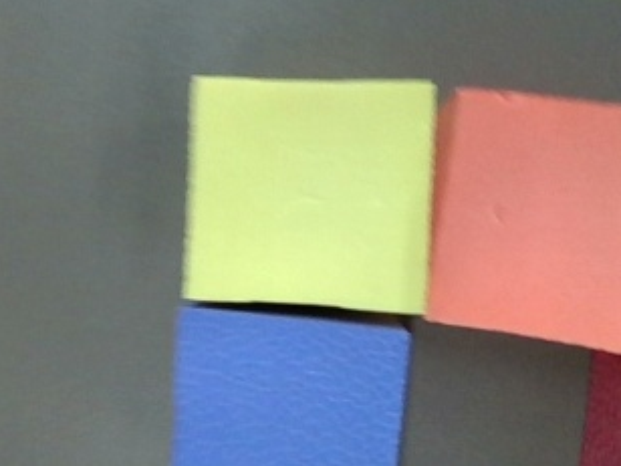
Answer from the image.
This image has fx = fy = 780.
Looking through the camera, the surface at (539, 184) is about 0.204 metres away.
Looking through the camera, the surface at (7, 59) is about 0.265 metres away.
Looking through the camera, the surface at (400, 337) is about 0.205 metres away.
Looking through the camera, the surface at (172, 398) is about 0.267 metres away.
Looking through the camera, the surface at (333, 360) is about 0.205 metres away.
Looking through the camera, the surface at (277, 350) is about 0.204 metres away.
